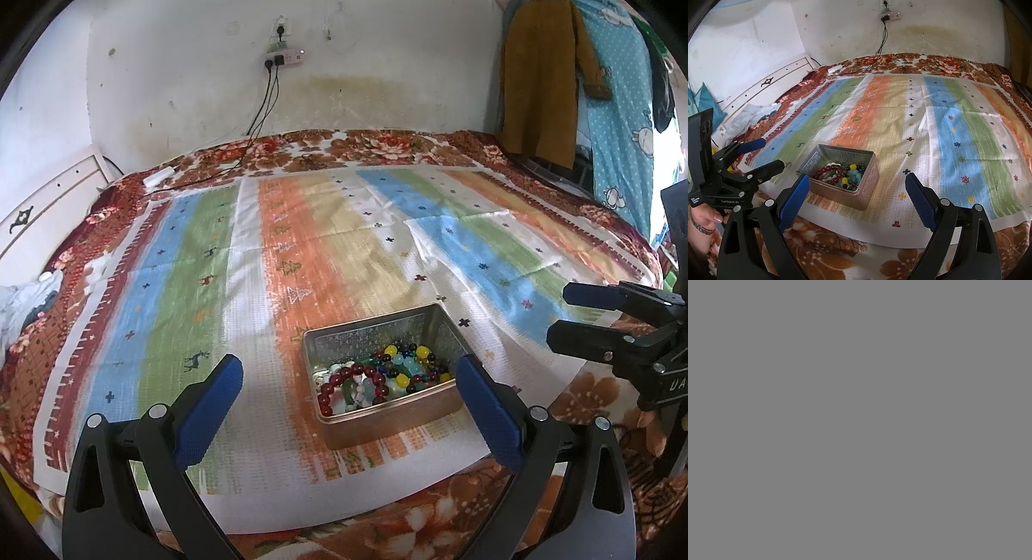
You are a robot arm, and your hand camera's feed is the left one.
Need depth of the rectangular metal tin at pixel (x=344, y=331) from the camera.
a. 24.4 centimeters
b. 69.2 centimeters
c. 41.1 centimeters
a.
distance camera point (x=371, y=419)
a. 30.6 centimeters
b. 89.5 centimeters
c. 17.9 centimeters
d. 52.4 centimeters
c.
Is point (x=426, y=80) less than 50 centimeters away from where the picture was taken?
a. No
b. Yes
a.
Is it the case that point (x=349, y=70) lies farther from the camera than the striped cloth at pixel (x=300, y=258)?
a. No
b. Yes
b.
Give me the range from the camera to the floral blanket at pixel (x=387, y=146).
a. 68.1 centimeters
b. 99.8 centimeters
b.
Give me the depth of point (x=455, y=86).
a. 338.0 centimeters
b. 55.0 centimeters
c. 184.5 centimeters
d. 100.7 centimeters
d.
